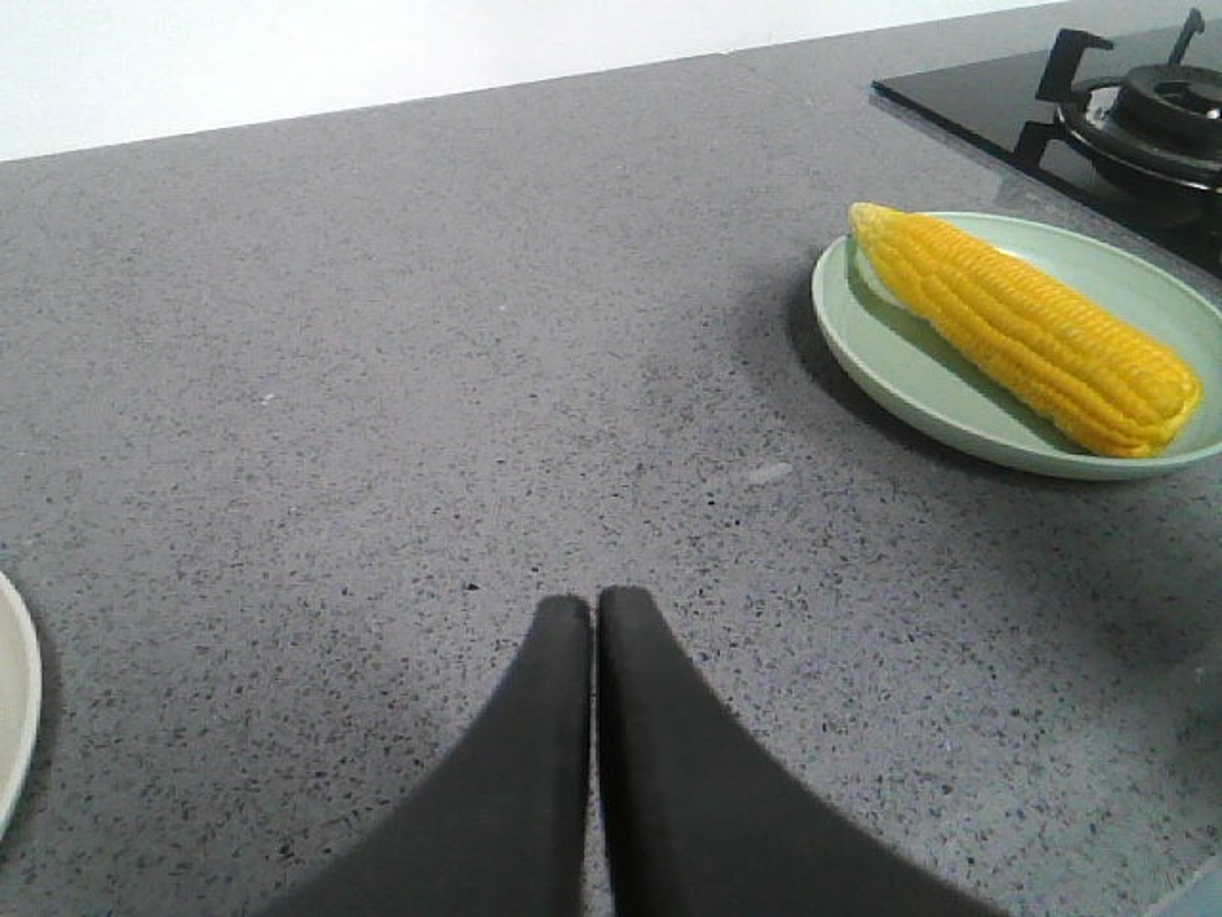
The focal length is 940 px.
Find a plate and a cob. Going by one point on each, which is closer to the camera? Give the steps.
Plate: at (892, 352), depth ≈ 43.3 cm
Cob: at (1093, 373), depth ≈ 38.1 cm
Compare the depths: 38.1 < 43.3
Answer: cob
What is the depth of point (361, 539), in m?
0.34
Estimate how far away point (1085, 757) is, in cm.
29.3
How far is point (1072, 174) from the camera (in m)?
0.61
